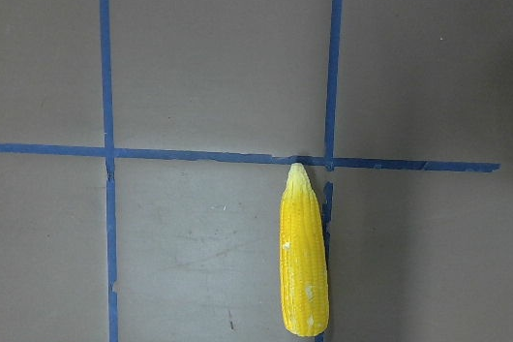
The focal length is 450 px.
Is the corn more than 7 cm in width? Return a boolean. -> false
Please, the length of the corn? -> 18.1 cm
